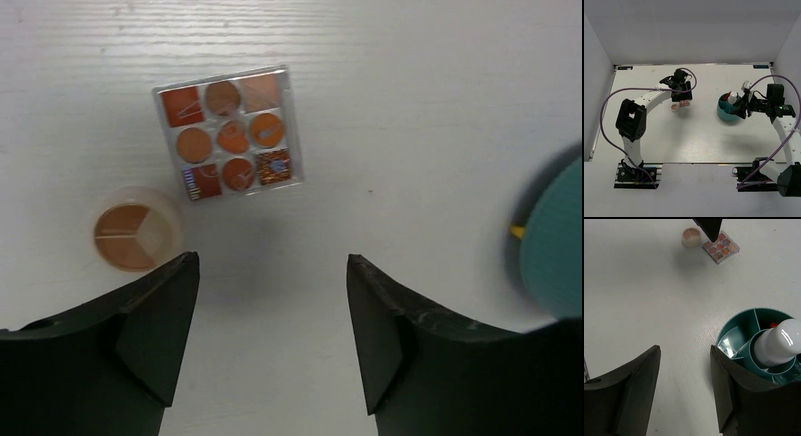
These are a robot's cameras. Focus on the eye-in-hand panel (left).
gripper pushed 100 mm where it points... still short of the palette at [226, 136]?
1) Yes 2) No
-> 2)
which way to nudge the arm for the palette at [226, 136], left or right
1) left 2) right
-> 1)
